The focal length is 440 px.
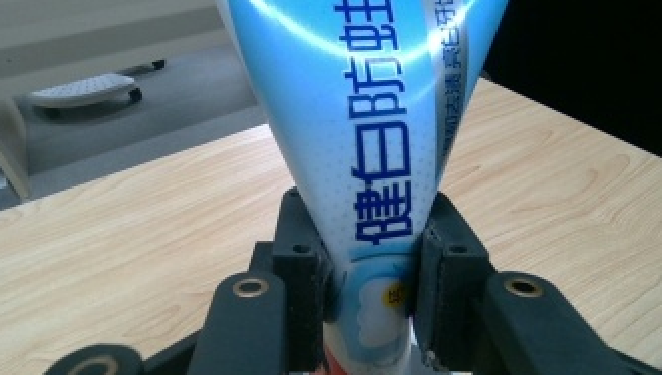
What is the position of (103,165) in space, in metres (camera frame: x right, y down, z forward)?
(-0.814, -0.078, 1.525)

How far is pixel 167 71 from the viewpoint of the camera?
2.159m

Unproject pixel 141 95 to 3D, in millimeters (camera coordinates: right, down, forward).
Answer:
(-849, -412, 1923)

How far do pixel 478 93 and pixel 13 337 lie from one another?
1.571 ft

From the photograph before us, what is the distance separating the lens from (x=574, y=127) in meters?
0.431

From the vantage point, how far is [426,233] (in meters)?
0.085

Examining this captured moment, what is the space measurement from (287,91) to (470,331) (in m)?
0.055

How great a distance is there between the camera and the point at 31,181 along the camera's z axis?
4.806 ft

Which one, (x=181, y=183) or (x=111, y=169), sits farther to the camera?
(x=111, y=169)

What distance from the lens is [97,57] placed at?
1307 millimetres

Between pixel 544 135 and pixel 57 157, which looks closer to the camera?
pixel 544 135

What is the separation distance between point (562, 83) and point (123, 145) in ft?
4.982

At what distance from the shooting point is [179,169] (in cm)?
40.7

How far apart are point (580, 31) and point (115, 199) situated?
1285 millimetres

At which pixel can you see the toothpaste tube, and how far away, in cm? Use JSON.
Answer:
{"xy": [364, 105], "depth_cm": 7.8}

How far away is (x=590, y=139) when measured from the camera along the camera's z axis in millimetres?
413

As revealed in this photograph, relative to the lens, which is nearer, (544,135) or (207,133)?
(544,135)

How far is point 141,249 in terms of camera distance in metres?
0.326
